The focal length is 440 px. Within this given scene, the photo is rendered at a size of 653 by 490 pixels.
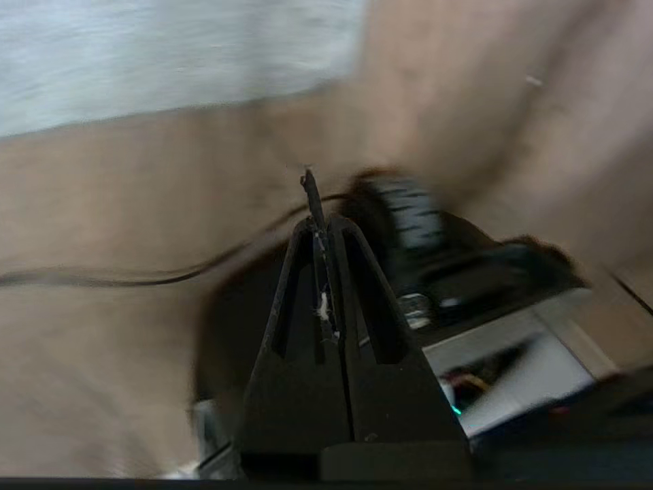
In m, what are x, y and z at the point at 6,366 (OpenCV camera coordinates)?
(-0.403, 0.153, 0.515)

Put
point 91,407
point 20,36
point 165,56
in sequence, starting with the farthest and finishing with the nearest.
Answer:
point 91,407, point 165,56, point 20,36

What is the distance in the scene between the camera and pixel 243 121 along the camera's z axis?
454mm

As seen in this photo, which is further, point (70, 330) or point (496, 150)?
point (496, 150)

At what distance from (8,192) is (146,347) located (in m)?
0.333

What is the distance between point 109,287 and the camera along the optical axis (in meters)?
0.519

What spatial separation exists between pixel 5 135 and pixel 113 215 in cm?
13.3

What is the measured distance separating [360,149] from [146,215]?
0.275m

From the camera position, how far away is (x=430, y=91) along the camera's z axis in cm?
55.6

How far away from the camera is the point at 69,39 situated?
314 mm

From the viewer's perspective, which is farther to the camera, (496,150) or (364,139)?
(496,150)

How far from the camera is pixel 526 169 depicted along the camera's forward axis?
80.7 cm

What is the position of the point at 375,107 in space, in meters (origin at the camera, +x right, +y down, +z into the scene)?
(0.057, -0.162, 0.530)

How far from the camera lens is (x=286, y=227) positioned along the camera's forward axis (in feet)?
2.003

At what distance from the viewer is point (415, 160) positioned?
64.4 cm

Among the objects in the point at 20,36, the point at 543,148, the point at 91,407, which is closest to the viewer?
the point at 20,36

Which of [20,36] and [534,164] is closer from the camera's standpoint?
[20,36]

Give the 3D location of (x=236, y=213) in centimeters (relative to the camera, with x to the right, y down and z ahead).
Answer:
(-11.3, -3.9, 54.3)

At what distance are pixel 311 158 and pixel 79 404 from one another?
20.06 inches

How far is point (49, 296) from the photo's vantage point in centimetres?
48.0

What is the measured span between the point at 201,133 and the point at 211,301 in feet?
0.909

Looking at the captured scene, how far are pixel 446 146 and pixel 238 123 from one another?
1.078 feet

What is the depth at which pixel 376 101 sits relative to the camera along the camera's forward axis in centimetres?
52.6
